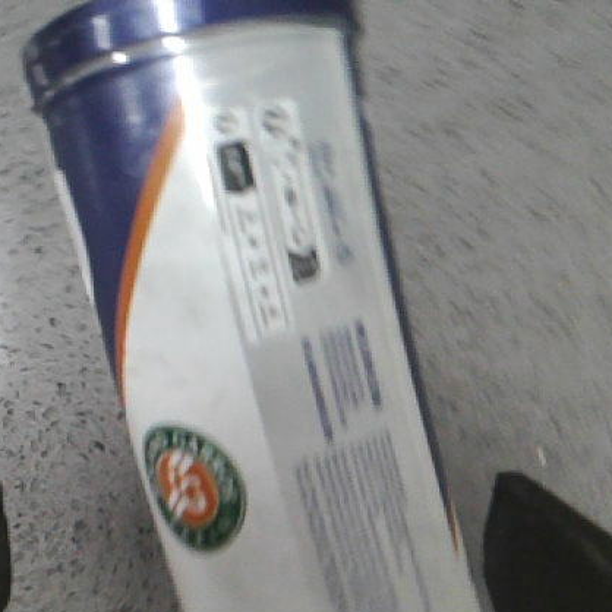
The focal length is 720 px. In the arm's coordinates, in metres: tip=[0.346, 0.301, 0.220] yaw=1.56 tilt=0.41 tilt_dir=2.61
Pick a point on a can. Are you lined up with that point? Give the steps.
Can: pixel (205, 128)
Going straight down, the gripper lands at: (234, 491)
Gap right in the picture ≈ -0.006 m
Gap up in the picture ≈ 0.071 m
Picture right, in the arm's axes = (cos(yaw), sin(yaw)) = (cos(1.56), sin(1.56)) = (0.011, 1.000)
Picture up, in the arm's axes = (-sin(yaw), cos(yaw)) = (-1.000, 0.011)
Move = gap right × picture right + gap up × picture up = -0.006 × (0.011, 1.000) + 0.071 × (-1.000, 0.011) = (-0.071, -0.005) m
Goal = tip + move = (0.346, 0.301) + (-0.071, -0.005) = (0.275, 0.296) m
Length of the move = √((-0.071)² + (-0.005)²) = 0.071 m
Lined up (within 0.02 m)? 0.071 ≥ 0.02, so no
